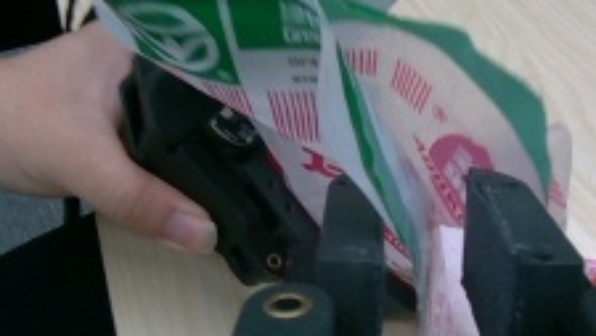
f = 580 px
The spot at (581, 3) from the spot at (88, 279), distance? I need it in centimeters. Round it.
around 36cm

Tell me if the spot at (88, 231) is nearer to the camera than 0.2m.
no

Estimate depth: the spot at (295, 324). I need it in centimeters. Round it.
around 7cm

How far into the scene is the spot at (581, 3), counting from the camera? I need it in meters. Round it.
around 0.37m

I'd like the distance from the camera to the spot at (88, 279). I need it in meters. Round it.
around 0.36m

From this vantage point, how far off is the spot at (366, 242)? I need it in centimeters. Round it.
around 8cm

